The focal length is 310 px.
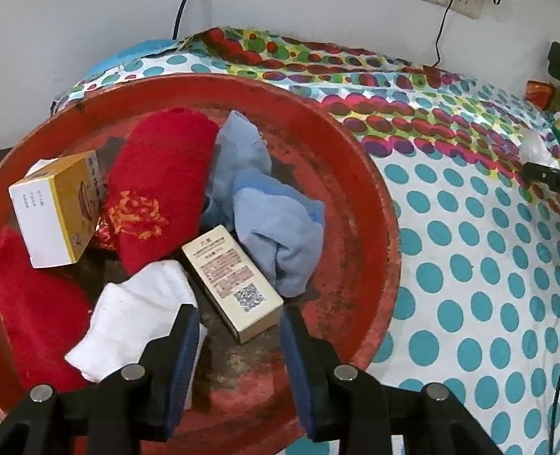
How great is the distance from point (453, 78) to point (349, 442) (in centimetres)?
51.9

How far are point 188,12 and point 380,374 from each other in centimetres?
45.6

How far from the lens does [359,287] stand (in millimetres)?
194

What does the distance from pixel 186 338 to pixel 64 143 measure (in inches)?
10.43

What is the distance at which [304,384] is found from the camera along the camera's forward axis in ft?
0.24

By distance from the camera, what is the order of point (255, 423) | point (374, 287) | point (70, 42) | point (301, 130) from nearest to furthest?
point (255, 423), point (374, 287), point (301, 130), point (70, 42)

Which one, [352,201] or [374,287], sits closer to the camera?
[374,287]

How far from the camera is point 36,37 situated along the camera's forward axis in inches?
11.89

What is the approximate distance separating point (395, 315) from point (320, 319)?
0.05 metres

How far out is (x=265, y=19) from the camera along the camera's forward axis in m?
0.36

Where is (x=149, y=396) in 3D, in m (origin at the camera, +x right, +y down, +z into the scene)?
(-0.032, 0.043, 0.065)

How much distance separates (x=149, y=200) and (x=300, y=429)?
0.14 metres

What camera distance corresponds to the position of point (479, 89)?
1.328 ft

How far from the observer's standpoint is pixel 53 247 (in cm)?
13.3

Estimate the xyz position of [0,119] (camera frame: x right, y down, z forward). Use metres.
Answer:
(-0.544, -0.222, 0.401)

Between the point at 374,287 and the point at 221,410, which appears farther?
the point at 374,287

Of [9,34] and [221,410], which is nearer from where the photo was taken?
[221,410]

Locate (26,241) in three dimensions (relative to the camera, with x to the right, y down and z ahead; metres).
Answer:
(-0.136, 0.008, 0.127)

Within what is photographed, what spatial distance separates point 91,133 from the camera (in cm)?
25.9

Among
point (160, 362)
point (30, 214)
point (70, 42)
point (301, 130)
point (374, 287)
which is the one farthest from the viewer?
point (70, 42)

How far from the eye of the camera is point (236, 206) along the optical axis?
7.14 inches

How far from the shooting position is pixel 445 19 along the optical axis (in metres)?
0.35

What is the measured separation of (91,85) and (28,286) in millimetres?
270
